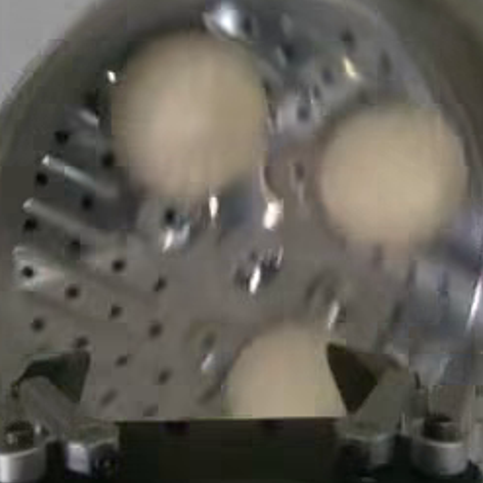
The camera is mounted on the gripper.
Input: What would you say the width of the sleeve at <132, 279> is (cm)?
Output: No sleeve in view, so I can't say.
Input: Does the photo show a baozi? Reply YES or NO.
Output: YES
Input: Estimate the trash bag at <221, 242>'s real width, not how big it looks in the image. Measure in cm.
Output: I can't see the trash bag here.
